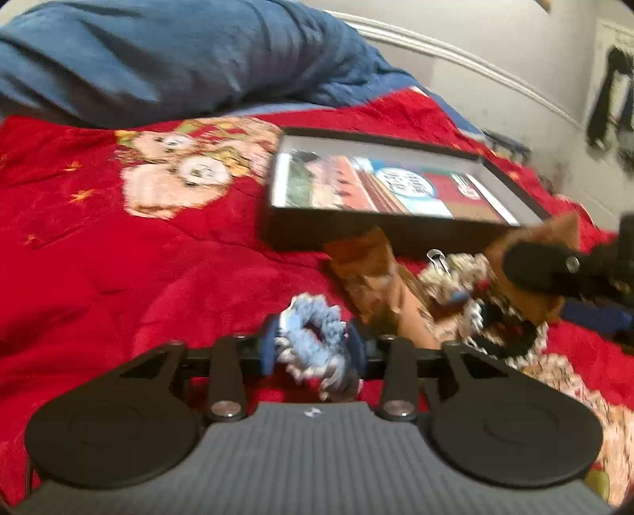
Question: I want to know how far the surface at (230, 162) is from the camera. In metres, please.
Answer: 0.354 m or so.

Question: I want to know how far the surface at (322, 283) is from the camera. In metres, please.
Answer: 0.216 m or so.

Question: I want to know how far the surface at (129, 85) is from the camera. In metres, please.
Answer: 0.402 m or so.

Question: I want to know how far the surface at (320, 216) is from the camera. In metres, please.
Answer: 0.222 m or so.

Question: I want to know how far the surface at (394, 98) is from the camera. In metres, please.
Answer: 0.699 m or so.

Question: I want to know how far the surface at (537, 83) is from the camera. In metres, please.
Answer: 1.436 m or so.

